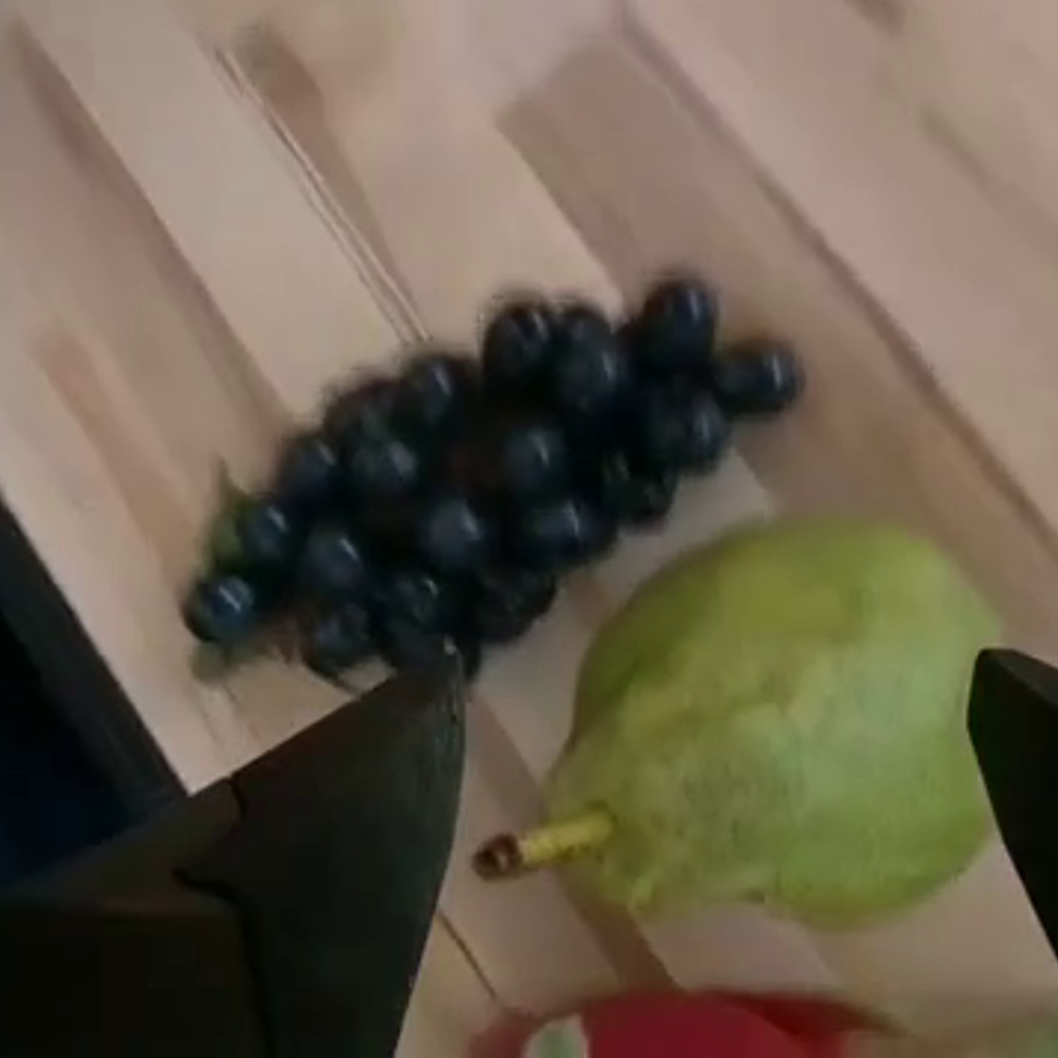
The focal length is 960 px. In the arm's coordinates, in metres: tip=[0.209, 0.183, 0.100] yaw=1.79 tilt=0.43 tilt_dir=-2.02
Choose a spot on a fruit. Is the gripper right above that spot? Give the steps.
Fruit: pixel (757, 377)
Where the gripper would land: (816, 604)
Gap right in the image ≈ -0.017 m
Gap up in the image ≈ 0.040 m
Image right, in the arm's axes = (cos(yaw), sin(yaw)) = (cos(1.79), sin(1.79)) = (-0.217, 0.976)
Image up, in the arm's axes = (-sin(yaw), cos(yaw)) = (-0.976, -0.217)
Move = gap right · image right + gap up · image up = -0.017 · (-0.217, 0.976) + 0.040 · (-0.976, -0.217) = (-0.035, -0.025) m
New position = tip + move = (0.209, 0.183) + (-0.035, -0.025) = (0.174, 0.158) m
Distance to move = √((-0.035)² + (-0.025)²) = 0.043 m
Lined up (within 0.02 m)? 0.043 ≥ 0.02, so no
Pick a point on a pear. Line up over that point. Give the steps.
Pear: pixel (763, 777)
Where the gripper would land: (816, 604)
Gap right in the image ≈ -0.004 m
Gap up in the image ≈ -0.023 m
Image right, in the arm's axes = (cos(yaw), sin(yaw)) = (cos(1.79), sin(1.79)) = (-0.217, 0.976)
Image up, in the arm's axes = (-sin(yaw), cos(yaw)) = (-0.976, -0.217)
Move = gap right · image right + gap up · image up = -0.004 · (-0.217, 0.976) + (-0.023) · (-0.976, -0.217) = (0.023, 0.001) m
New position = tip + move = (0.209, 0.183) + (0.023, 0.001) = (0.232, 0.184) m
Distance to move = √(0.023² + 0.001²) = 0.023 m
Lined up before moving (within 0.02 m)? 0.023 ≥ 0.02, so no
